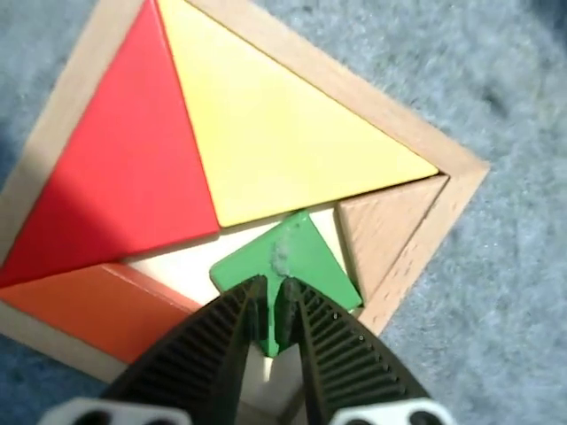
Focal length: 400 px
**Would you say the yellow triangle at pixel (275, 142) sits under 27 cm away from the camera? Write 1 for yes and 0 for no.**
1

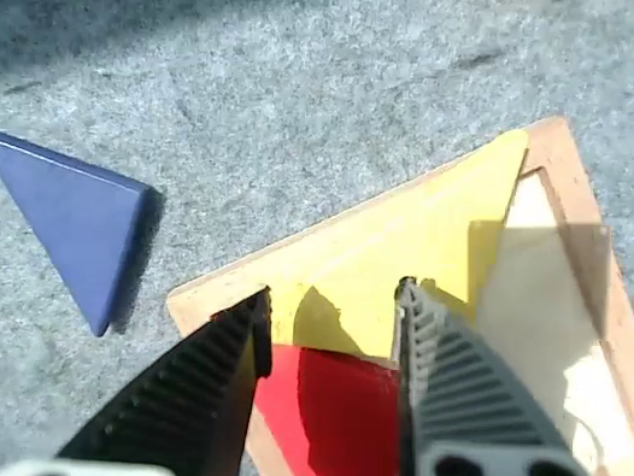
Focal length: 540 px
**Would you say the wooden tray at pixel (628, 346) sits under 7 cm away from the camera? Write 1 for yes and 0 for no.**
0

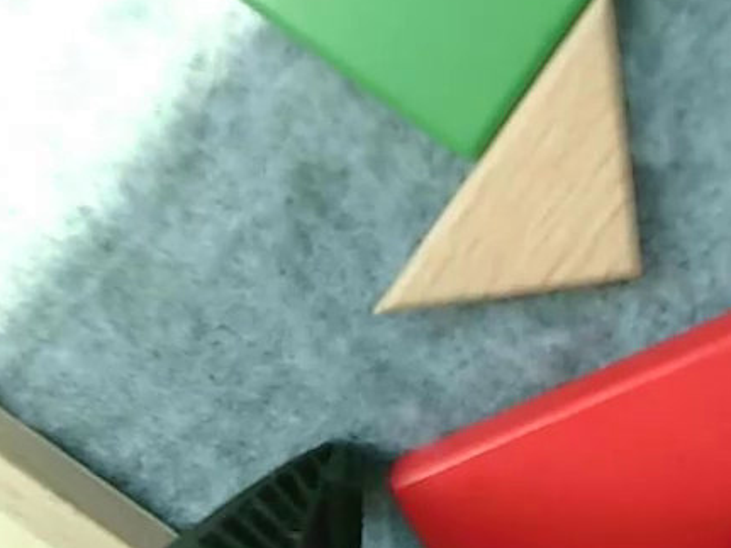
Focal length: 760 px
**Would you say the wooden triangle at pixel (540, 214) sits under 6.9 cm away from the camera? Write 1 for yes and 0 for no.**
0

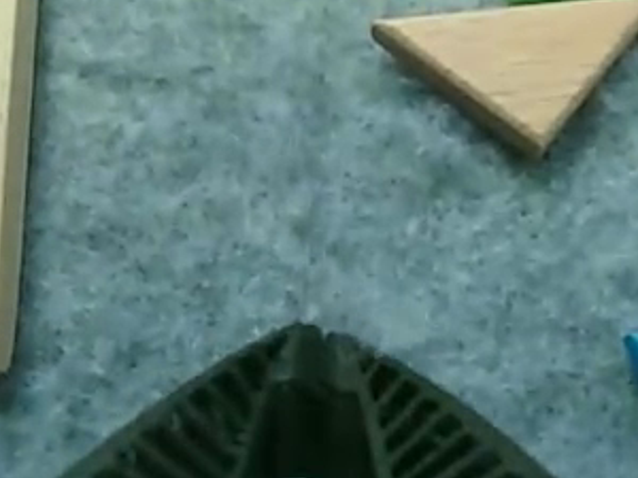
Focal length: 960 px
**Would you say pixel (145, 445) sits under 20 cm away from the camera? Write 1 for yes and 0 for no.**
1

